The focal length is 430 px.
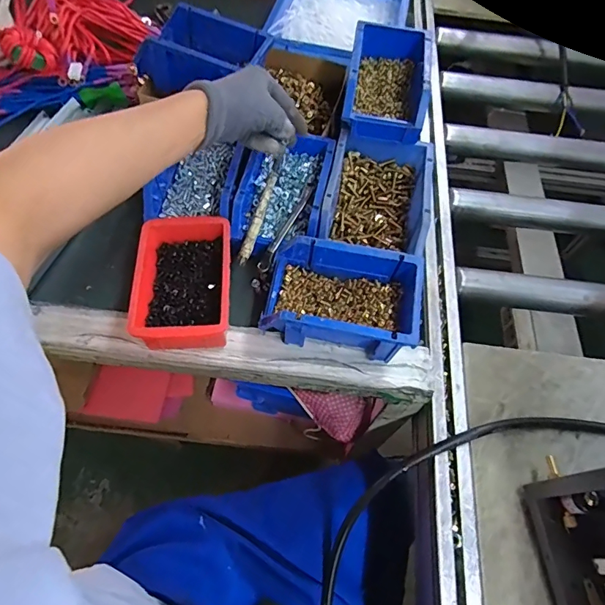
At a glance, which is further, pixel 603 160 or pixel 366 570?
pixel 603 160

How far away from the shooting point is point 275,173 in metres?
0.552

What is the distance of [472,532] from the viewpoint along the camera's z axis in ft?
1.400

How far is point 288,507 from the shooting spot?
0.532 meters

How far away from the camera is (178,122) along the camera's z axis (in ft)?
1.211

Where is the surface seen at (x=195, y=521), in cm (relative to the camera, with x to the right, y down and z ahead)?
(-11.4, 23.3, 45.7)

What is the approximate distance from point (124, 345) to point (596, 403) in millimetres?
542

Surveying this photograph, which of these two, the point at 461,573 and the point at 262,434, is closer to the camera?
the point at 461,573

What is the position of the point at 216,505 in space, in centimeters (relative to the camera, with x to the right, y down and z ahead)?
(-10.3, 24.3, 51.3)

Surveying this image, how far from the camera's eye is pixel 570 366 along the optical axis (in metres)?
0.522

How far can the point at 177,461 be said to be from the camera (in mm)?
1130

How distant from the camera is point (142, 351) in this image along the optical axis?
46.3 centimetres

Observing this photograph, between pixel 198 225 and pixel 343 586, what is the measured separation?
467 mm

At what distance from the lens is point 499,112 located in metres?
1.128

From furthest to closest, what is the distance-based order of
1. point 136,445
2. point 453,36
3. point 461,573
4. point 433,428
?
point 136,445
point 453,36
point 433,428
point 461,573

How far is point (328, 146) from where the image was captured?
54.2 centimetres

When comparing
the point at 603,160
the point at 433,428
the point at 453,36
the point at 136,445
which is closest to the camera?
the point at 433,428

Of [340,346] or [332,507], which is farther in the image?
[332,507]

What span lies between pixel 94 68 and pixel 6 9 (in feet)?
0.394

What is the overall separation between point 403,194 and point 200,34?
0.366m

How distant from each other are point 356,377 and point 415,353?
75 mm

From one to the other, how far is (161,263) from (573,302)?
1.791ft

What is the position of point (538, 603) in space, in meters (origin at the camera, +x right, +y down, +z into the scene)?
(0.220, 0.281, 0.401)
